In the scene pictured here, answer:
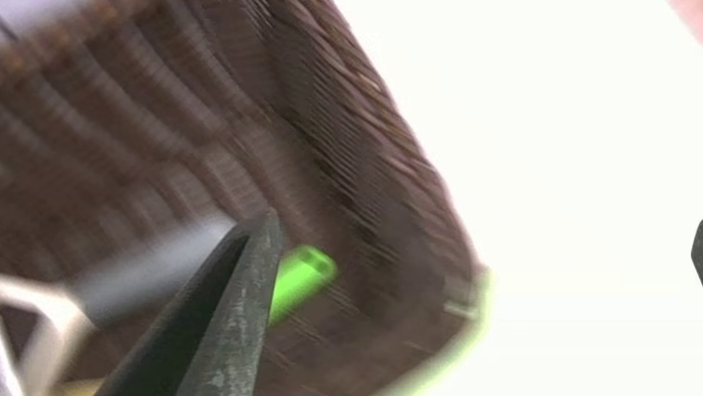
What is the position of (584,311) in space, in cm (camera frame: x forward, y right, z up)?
(29.1, 11.9, -5.7)

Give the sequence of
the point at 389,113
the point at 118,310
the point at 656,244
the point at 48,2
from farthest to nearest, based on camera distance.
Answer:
the point at 118,310 > the point at 656,244 > the point at 48,2 > the point at 389,113

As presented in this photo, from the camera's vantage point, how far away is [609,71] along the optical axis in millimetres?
332

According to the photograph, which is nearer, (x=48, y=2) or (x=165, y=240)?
(x=48, y=2)

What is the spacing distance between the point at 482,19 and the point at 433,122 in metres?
0.072

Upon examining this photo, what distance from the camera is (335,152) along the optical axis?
29.6 cm

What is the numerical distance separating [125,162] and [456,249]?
20.2 cm

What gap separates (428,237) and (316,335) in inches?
4.06

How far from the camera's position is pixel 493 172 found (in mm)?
327

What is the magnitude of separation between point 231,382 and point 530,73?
29.4 cm

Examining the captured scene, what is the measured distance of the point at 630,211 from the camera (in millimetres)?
302

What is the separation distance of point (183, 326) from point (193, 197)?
0.823ft

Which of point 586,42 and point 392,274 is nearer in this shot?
point 392,274

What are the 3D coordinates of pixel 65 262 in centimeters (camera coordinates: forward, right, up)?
(34.0, -14.9, -3.5)

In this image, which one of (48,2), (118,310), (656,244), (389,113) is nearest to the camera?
(389,113)

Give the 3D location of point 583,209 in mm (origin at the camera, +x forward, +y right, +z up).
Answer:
(308, 124, -6)

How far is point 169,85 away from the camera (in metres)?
0.320

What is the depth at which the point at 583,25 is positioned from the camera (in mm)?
345

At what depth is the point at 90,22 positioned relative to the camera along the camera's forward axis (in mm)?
277

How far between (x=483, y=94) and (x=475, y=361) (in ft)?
0.493

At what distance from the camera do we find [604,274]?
0.295 meters

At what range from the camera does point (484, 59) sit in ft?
1.150
